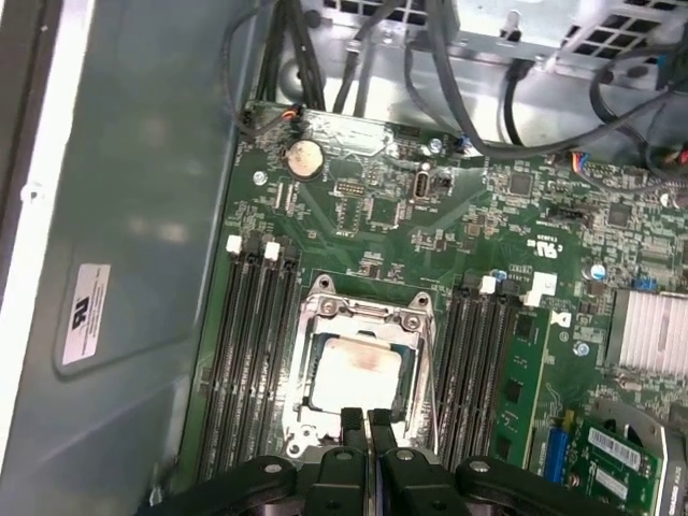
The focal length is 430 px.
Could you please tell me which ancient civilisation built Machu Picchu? The Inca
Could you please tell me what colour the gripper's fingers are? Black
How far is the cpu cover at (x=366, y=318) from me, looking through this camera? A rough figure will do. 233 mm
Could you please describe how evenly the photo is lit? The lighting is uneven, with bright glare on some of the metal surfaces.
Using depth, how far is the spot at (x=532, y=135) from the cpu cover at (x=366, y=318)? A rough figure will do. 148 mm
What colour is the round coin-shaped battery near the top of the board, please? Silvery beige
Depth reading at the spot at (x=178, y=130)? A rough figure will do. 170 mm
